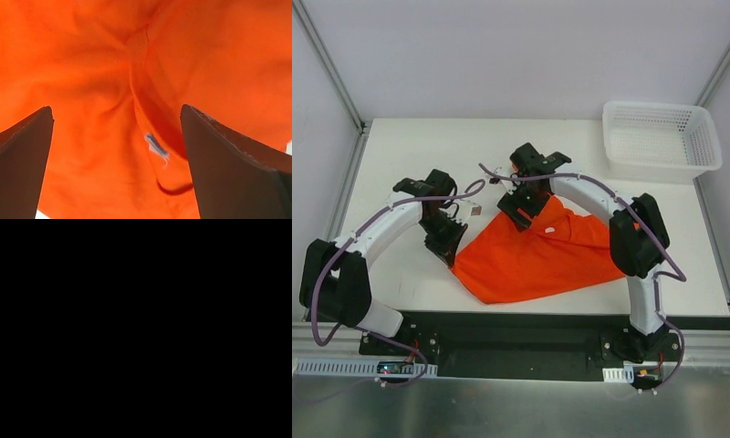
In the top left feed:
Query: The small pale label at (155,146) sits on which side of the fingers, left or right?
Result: right
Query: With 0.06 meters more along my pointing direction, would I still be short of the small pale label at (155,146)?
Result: no
